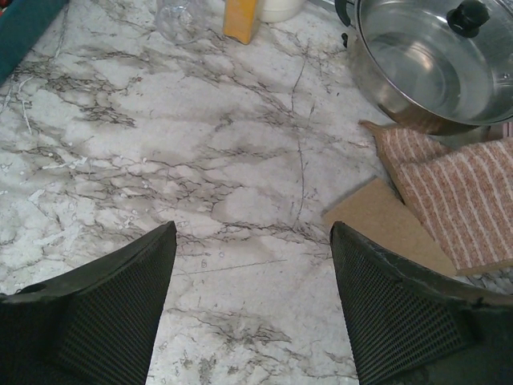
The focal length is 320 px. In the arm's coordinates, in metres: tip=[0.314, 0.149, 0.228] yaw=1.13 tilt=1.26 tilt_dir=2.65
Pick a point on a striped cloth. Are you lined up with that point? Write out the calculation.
Striped cloth: pixel (458, 192)
Spot straight below the gripper: (221, 282)
Gap right in the picture: about 0.275 m
Gap up in the picture: about 0.103 m
Picture right, in the arm's axes = (cos(yaw), sin(yaw)) = (cos(1.13), sin(1.13)) = (0.427, 0.904)
Picture up, in the arm's axes = (-sin(yaw), cos(yaw)) = (-0.904, 0.427)
Move = gap right * picture right + gap up * picture up = 0.275 * (0.427, 0.904) + 0.103 * (-0.904, 0.427) = (0.024, 0.293) m
Goal = tip + move = (0.314, 0.149) + (0.024, 0.293) = (0.338, 0.442) m
Length of the move = sqrt(0.024^2 + 0.293^2) = 0.294 m
Lined up (within 0.02 m)? 0.294 >= 0.02, so no
